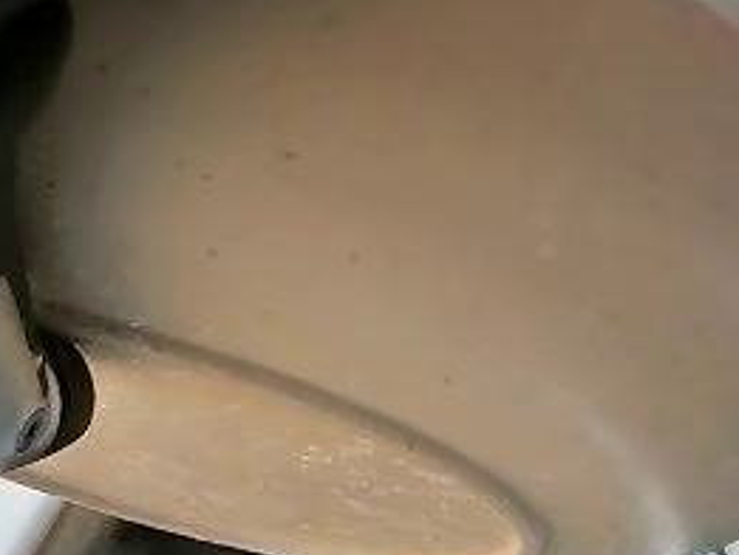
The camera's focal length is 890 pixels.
Query: distance camera pixel <406, 426>
(Unit: cm)
Result: 11.3
Query: From the camera's point of view, is pixel <689, 468> or pixel <242, 159> farther away?
Result: pixel <689, 468>
Query: Is distance camera to pixel <675, 460> smaller than 18 centimetres? (Y/N)
Result: Y.
Query: What's the depth to pixel <499, 468> in cm?
Result: 12.4
Query: From where this photo was taken, how far away is pixel <471, 414> in cm?
Result: 11.4
Query: Checking: how far is pixel <590, 60> from my camera right now in cm?
Result: 9.5
Query: Estimate the real-world distance between pixel <590, 60> and pixel <406, 426>. (Unit: cm)
Result: 4.6
